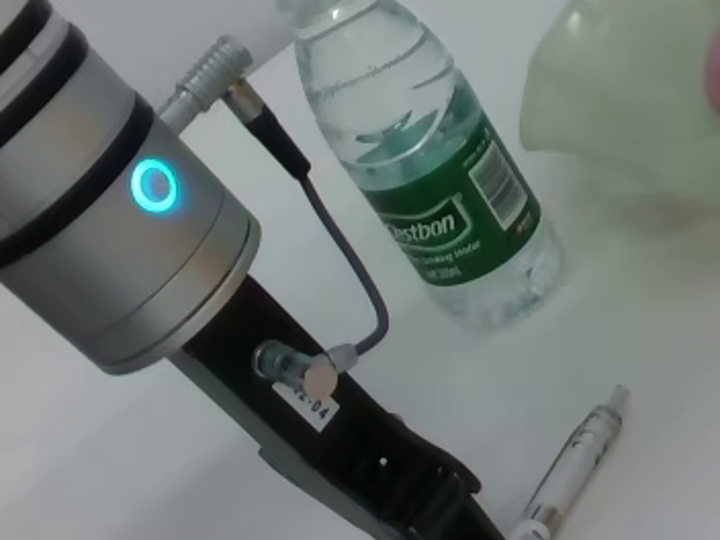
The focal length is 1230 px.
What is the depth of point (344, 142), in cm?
47.4
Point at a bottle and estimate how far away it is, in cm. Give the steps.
Pixel: (406, 127)
Edges: (342, 162), (467, 84)
Apparent size = √((467 - 342)² + (162 - 84)²) = 147 px
True size ≈ 5.7 cm
Distance = focal length × true size / apparent size = 1230 × 5.7 / 147 = 47.7 cm
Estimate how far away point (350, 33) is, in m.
0.456
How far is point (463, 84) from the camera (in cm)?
47.8
